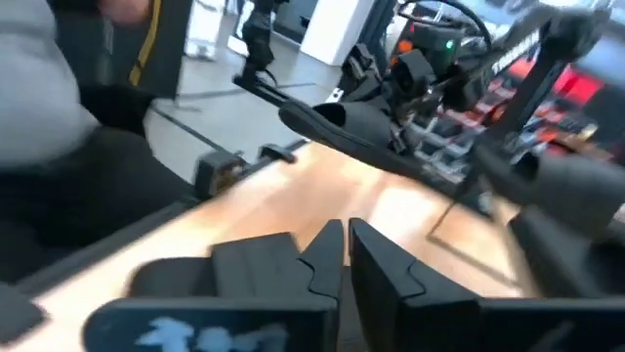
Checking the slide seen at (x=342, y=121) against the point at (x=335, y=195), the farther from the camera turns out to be the point at (x=335, y=195).
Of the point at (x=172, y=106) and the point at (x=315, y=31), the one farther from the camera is the point at (x=315, y=31).
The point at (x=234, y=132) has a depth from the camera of 2.14 meters.
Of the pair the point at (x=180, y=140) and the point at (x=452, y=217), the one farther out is the point at (x=180, y=140).
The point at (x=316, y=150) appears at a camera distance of 0.63 meters.
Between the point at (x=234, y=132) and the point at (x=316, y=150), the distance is 1.62 meters.
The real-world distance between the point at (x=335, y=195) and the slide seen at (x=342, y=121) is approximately 0.14 meters.
